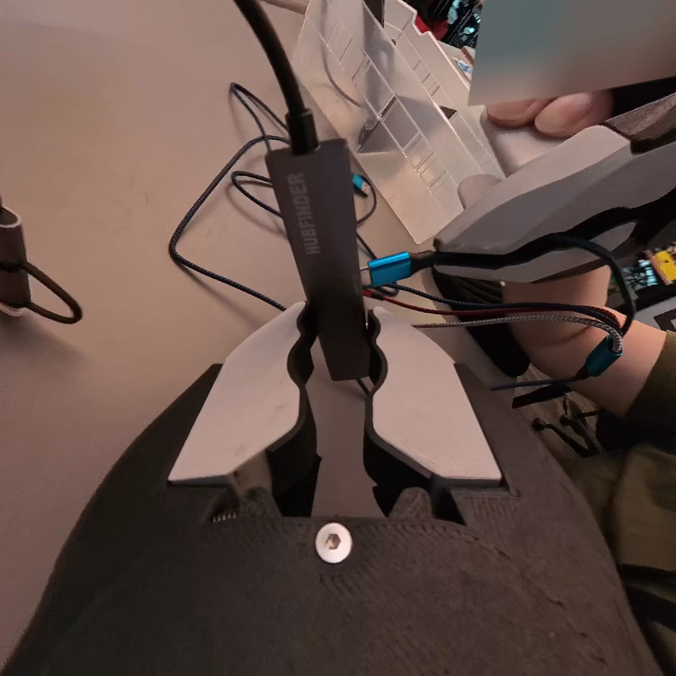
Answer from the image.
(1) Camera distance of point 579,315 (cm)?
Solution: 33.8 cm.
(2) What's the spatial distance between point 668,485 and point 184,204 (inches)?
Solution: 18.6 in.
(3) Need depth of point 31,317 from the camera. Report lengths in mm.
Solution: 139 mm.
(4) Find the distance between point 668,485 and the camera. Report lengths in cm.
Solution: 28.2 cm.
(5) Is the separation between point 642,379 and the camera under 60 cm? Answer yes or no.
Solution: Yes.
